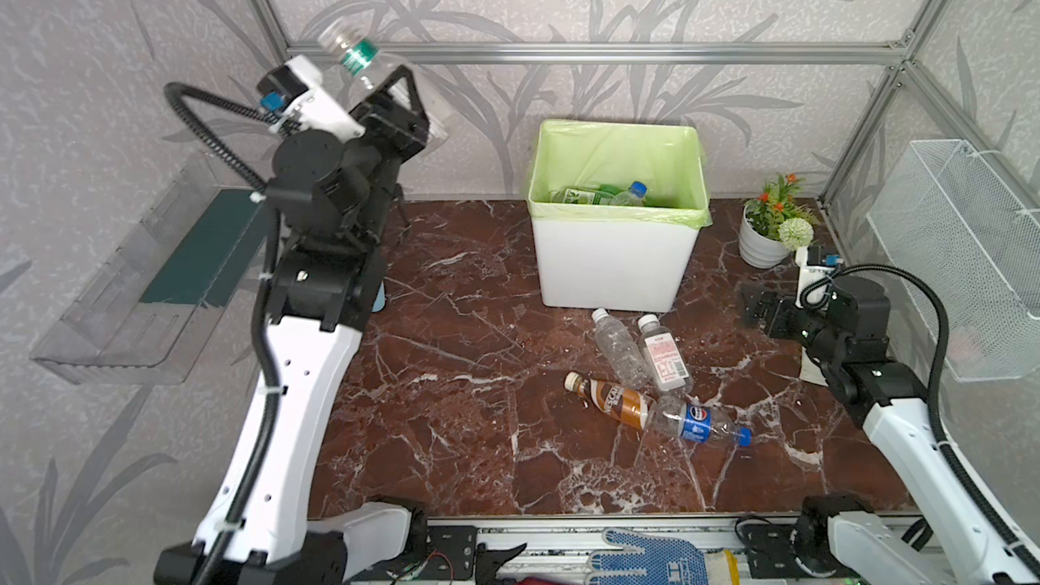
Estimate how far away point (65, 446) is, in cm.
56.5
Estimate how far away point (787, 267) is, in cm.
110.3
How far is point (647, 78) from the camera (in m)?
1.04
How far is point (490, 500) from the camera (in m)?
0.80
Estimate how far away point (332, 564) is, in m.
0.43
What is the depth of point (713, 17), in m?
0.95
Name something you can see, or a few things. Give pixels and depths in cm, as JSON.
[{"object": "white wire mesh basket", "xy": [1013, 313], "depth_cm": 62.0}, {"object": "yellow sponge pad", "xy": [725, 570], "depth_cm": 73.0}, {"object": "pepsi bottle blue cap", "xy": [684, 421], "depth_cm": 82.9}, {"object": "blue dotted knit glove", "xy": [676, 573], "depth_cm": 72.6}, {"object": "clear bottle white cap", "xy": [626, 358], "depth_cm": 95.9}]
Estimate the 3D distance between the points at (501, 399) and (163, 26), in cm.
77.5
